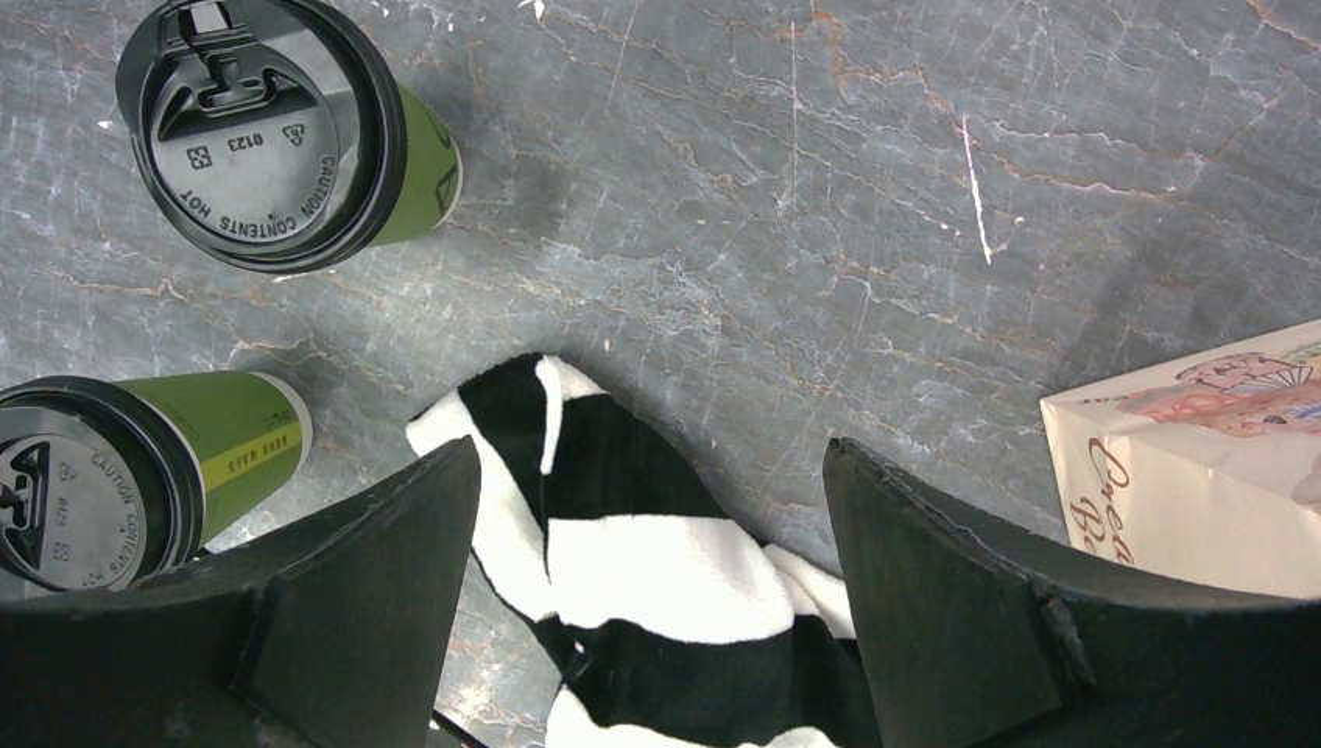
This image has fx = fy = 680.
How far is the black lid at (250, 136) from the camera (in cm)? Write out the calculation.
Physical size ≈ 8.2 cm
Endpoints: (133, 136), (405, 136)
Apparent size = 405 - 133 = 272 px
Distance from the camera = focal length × physical size / apparent size = 680 × 8.2 / 272 = 20.5 cm
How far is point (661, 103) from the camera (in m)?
0.313
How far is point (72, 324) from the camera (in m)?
0.346
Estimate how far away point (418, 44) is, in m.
0.314
